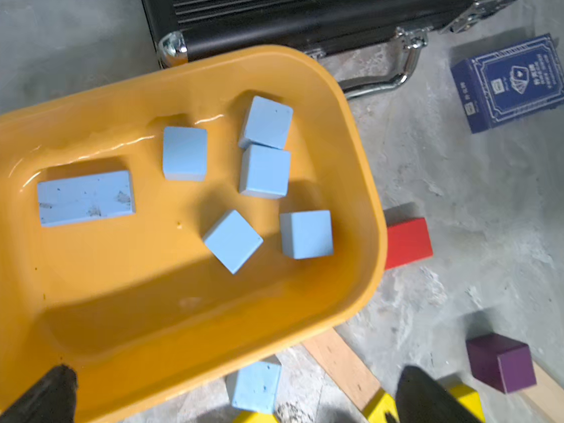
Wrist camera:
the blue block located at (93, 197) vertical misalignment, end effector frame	2.2 centimeters down
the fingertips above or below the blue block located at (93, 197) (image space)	below
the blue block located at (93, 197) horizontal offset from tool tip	9.7 centimeters to the left
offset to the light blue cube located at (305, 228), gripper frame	5.0 centimeters to the right / 4.3 centimeters down / 13.7 centimeters forward
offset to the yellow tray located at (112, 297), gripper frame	8.7 centimeters to the left / 8.7 centimeters down / 11.9 centimeters forward
